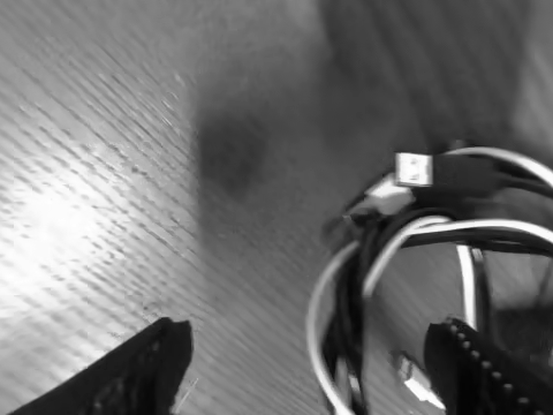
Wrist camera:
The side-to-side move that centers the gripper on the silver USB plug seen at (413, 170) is 0.039 metres to the right.
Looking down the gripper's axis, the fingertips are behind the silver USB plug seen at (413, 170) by 0.062 metres.
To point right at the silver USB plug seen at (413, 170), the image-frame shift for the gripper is up.
